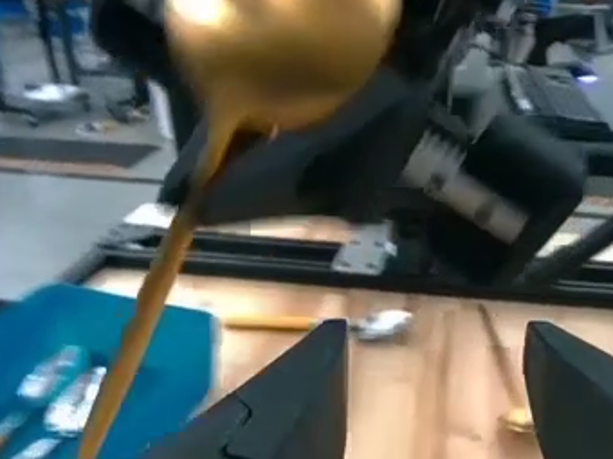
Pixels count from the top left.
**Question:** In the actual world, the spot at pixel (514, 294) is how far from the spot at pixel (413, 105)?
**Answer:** ~48.0 centimeters.

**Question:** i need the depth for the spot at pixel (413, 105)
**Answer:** ~18.1 centimeters.

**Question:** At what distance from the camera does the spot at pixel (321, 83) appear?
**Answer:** ~13.7 centimeters.

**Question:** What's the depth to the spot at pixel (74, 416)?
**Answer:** ~48.1 centimeters.

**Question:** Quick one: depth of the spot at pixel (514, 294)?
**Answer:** ~60.7 centimeters.

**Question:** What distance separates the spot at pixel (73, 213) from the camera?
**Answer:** ~304.4 centimeters.

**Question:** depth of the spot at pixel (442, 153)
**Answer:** ~19.6 centimeters.

